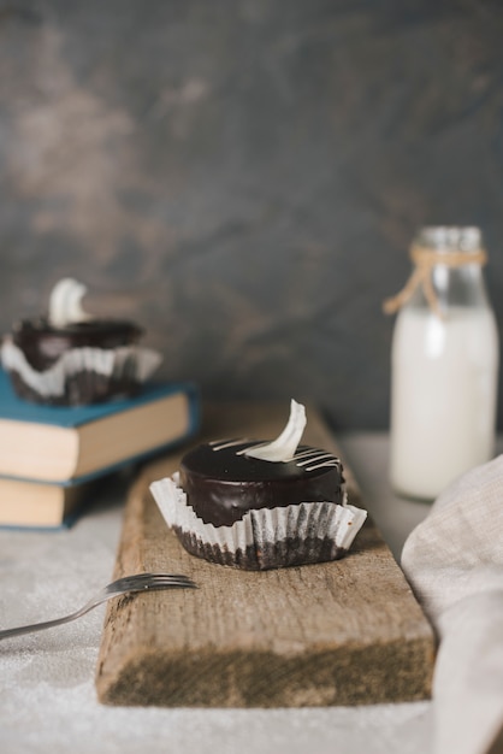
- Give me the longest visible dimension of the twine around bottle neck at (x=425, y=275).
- 2.3 in
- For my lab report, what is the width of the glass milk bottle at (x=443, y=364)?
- 2.1 in
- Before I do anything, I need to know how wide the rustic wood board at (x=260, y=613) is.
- 4.7 in
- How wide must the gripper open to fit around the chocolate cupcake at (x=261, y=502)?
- 3.4 in
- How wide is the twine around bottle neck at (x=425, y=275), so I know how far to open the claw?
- 1.5 in
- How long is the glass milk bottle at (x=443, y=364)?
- 5.4 in
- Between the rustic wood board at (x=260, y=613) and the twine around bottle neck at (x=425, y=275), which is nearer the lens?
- The rustic wood board
